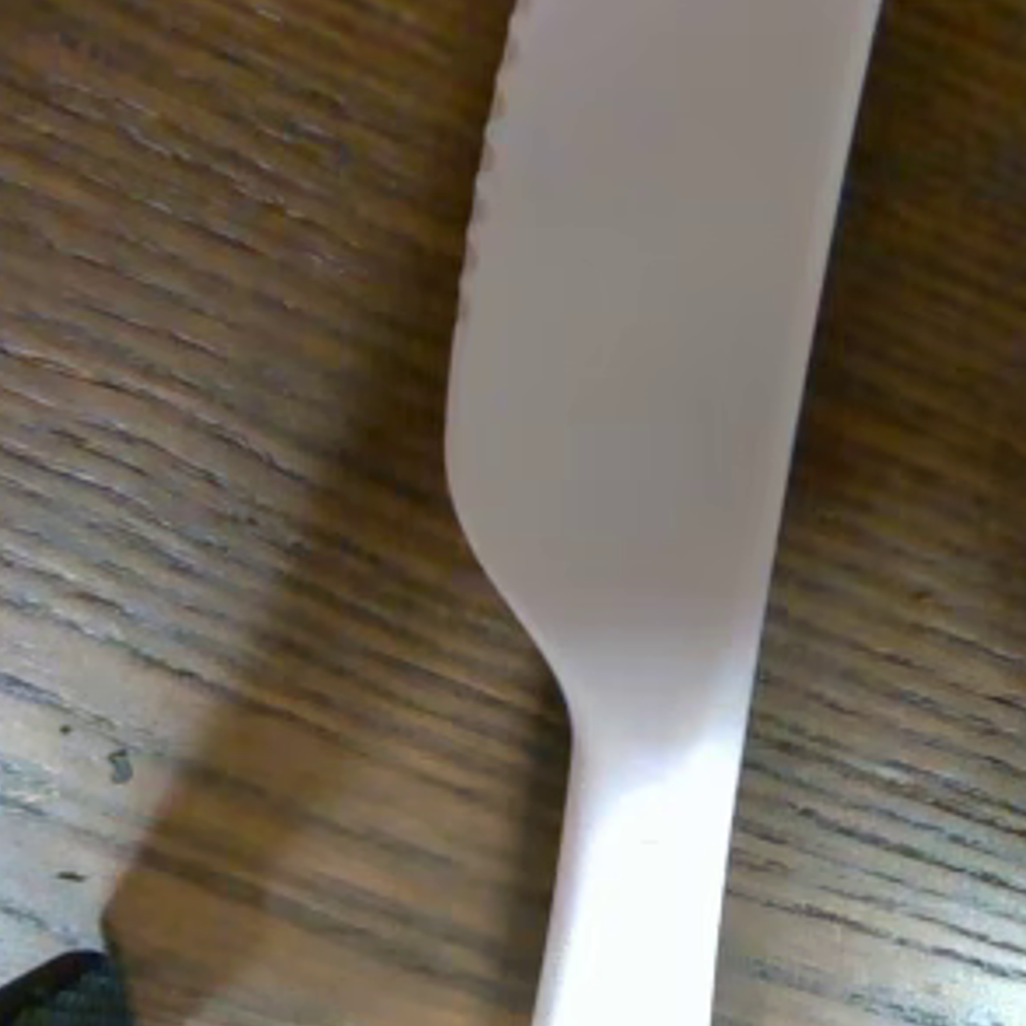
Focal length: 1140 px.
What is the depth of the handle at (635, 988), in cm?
9.4
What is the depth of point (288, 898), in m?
0.10
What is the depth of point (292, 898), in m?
0.10
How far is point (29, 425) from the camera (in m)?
0.08
